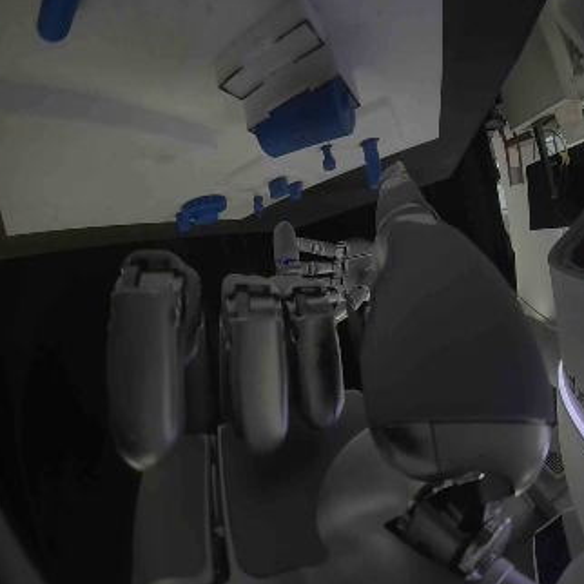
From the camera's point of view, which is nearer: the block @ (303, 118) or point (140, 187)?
the block @ (303, 118)
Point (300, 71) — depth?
10.7 cm
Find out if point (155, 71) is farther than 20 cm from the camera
no
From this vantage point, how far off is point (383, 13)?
8.5 cm
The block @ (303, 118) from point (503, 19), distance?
14.5 cm
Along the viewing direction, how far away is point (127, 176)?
16.6 cm
